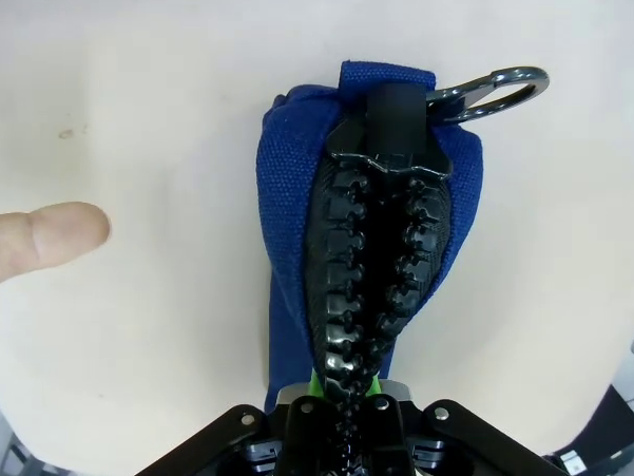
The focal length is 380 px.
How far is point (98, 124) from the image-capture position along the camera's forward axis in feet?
0.555

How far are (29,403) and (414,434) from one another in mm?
331

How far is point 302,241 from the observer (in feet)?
0.321

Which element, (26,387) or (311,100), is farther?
(26,387)

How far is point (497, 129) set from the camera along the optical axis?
183 millimetres

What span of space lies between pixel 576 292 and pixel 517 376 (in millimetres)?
79

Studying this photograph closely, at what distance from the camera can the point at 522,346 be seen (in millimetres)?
244

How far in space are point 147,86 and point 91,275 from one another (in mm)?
116

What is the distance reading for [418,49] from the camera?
0.166 meters

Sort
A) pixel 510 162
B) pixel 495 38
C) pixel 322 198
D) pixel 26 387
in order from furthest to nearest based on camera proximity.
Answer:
1. pixel 26 387
2. pixel 510 162
3. pixel 495 38
4. pixel 322 198

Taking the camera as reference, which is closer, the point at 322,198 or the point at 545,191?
the point at 322,198

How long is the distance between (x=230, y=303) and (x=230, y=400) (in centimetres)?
8.2

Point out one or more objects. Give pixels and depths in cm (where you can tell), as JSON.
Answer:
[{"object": "pouch", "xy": [299, 198], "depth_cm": 9.6}, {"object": "metal ring", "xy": [487, 91]}]

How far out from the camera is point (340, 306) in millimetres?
94

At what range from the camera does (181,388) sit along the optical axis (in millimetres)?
238

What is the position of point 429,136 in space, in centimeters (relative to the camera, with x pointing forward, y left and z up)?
(10.1, -3.1, 2.8)

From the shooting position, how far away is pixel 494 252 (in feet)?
0.693

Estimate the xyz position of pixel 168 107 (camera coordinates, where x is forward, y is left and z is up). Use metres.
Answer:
(0.169, 0.072, 0.064)
